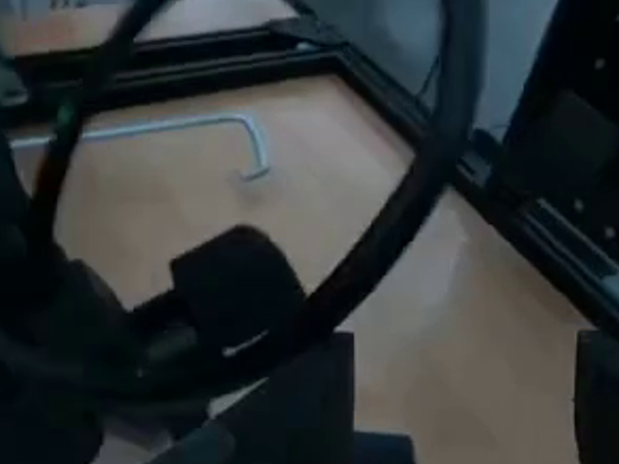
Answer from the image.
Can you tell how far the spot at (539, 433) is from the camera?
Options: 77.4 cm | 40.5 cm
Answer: 40.5 cm
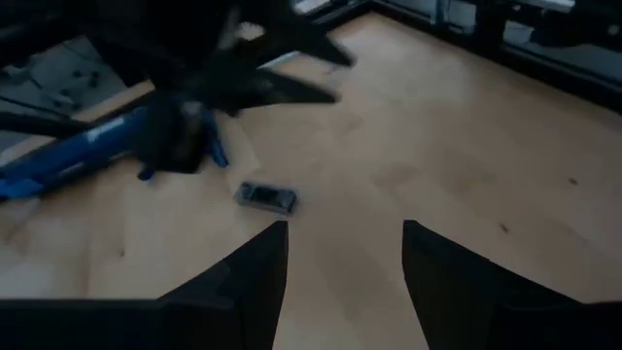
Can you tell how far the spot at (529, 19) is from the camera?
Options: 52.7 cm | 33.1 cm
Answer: 33.1 cm
